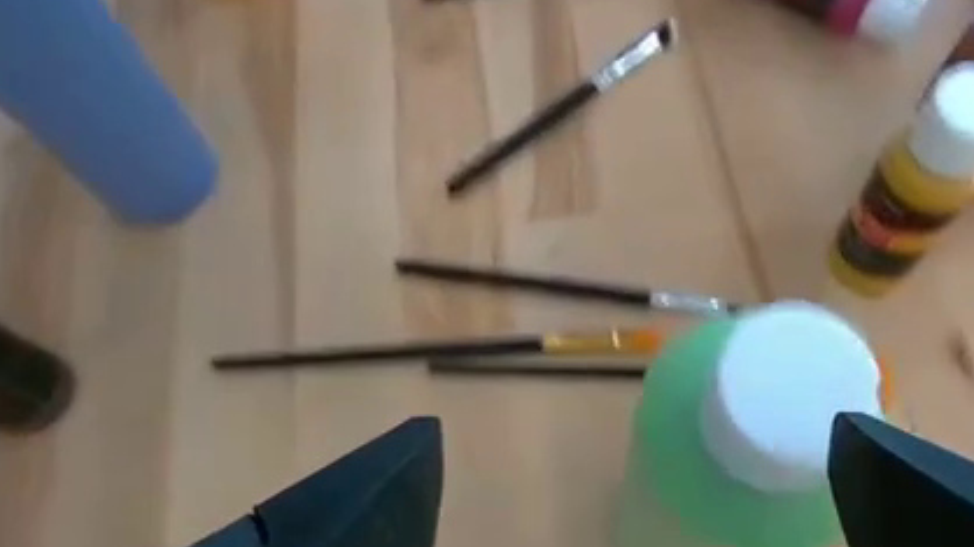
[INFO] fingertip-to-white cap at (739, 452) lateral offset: 15 mm right.
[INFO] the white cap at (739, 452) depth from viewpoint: 124 mm.
